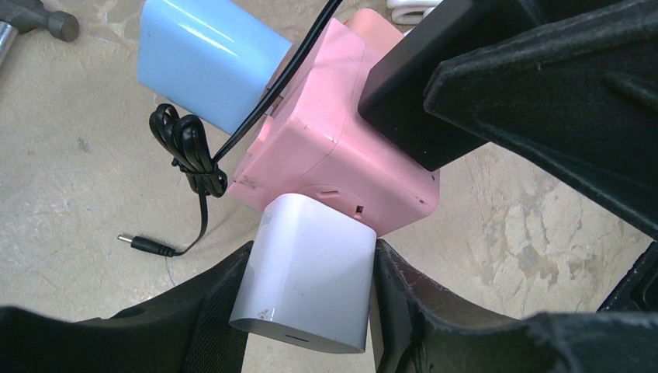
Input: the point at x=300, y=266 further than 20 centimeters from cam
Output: no
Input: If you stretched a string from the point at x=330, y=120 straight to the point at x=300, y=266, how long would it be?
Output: 4.5 centimeters
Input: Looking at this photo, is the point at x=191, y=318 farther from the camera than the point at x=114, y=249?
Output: no
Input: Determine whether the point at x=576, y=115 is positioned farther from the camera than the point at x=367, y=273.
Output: no
